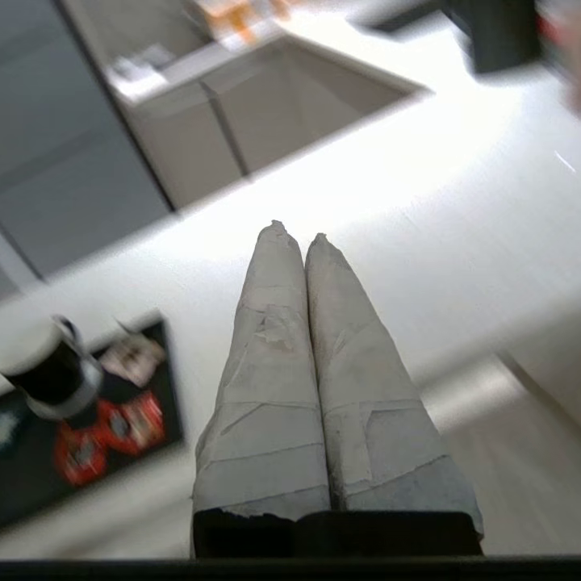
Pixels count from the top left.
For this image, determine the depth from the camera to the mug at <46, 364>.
62.7 cm.

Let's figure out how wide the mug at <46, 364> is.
11.9 cm.

